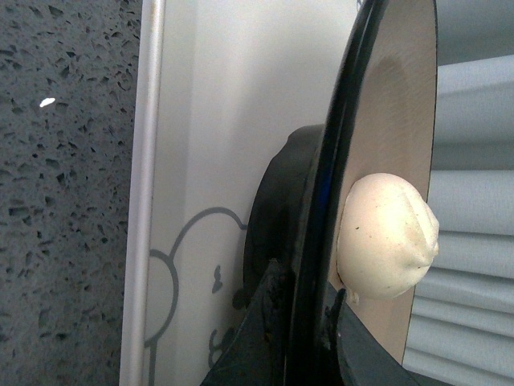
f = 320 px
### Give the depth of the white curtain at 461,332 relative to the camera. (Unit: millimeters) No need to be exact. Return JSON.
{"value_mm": 310}

